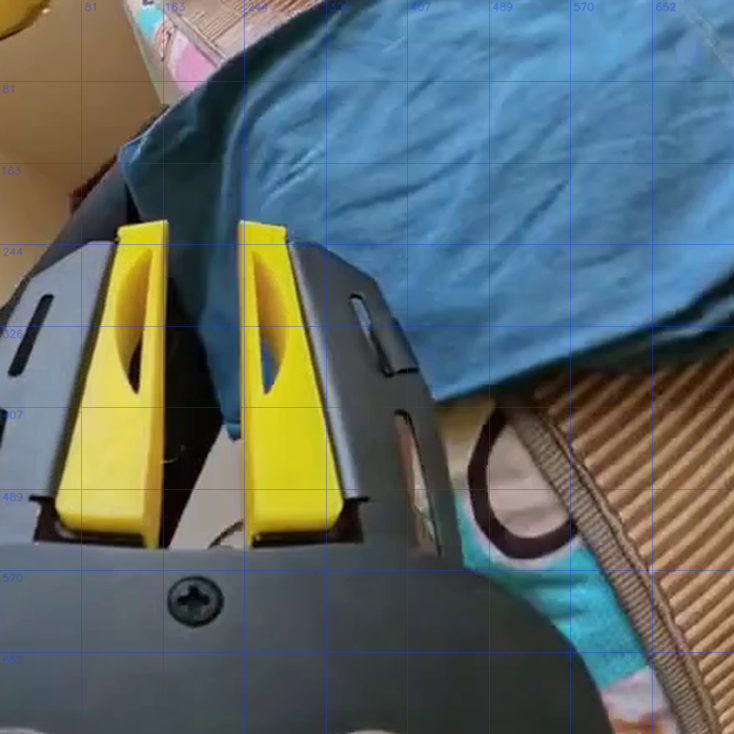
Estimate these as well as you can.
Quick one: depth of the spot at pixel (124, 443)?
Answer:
About 0.065m.
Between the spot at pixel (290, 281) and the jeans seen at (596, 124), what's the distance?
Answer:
About 0.156m.
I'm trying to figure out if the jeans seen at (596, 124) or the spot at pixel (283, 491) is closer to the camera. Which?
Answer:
The spot at pixel (283, 491).
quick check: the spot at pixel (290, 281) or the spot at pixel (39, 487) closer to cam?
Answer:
The spot at pixel (39, 487).
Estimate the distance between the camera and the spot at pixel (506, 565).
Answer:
About 0.171m.
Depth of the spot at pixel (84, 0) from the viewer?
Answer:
About 0.761m.
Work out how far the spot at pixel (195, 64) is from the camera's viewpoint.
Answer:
About 0.325m.
